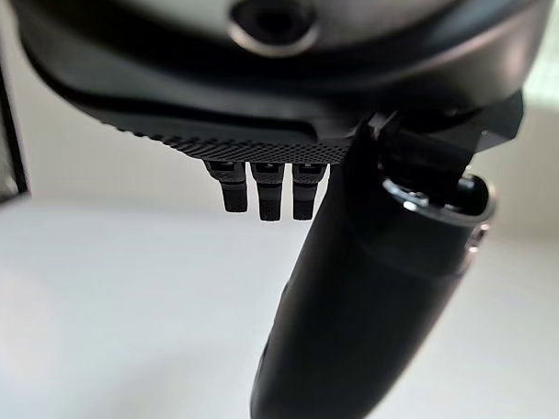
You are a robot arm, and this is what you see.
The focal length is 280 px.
Need depth of point (301,383) from the camera. Use mm.
Answer: Approx. 84 millimeters
Which one is closer up, point (0,117) or point (305,160)?
Answer: Point (305,160)
What's the range from the camera to point (243,407) in mm?
Answer: Approx. 416 millimeters
Tell me which of point (8,129) and point (414,46) is more distant from the lens.
Answer: Point (8,129)
Compute the depth of point (186,140) in camera coordinates. Use mm.
Answer: Approx. 81 millimeters
Checking: how far is point (301,383) from point (186,140) in mm?
Answer: Approx. 80 millimeters
Find the real distance, not the image one, between point (0,117) and point (305,160). Use mm.
Answer: Approx. 1204 millimeters
